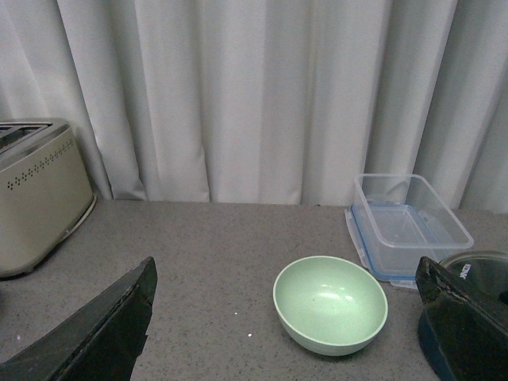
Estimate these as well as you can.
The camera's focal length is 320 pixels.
the green bowl at (329, 304) fingertip range (cm) ... 36.5
gripper advance to level with the dark round lid at (485, 274) (cm) ... 21.6
vertical TCP jog to the dark round lid at (485, 274) in wrist frame (cm) ... down 21.5
lateral correction for the dark round lid at (485, 274) ... right
